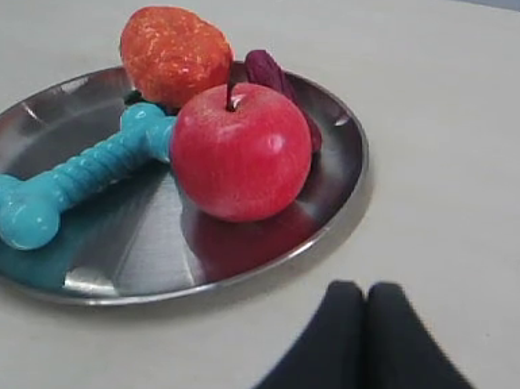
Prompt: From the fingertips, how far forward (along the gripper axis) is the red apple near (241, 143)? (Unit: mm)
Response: About 245 mm.

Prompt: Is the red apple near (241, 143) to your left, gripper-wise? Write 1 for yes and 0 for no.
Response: 1

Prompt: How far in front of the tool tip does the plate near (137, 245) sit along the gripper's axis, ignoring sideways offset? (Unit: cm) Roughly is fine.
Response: 25 cm along the approach axis.

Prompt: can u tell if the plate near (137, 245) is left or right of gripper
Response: Left, I think.

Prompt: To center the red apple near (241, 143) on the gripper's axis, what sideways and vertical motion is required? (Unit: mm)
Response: Move 59 mm to the left and 44 mm down.

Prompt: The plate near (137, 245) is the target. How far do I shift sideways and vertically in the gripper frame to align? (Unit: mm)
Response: The in-plane displacement from the gripper axis to the plate near (137, 245) amounts to 122 mm to the left and 107 mm down.

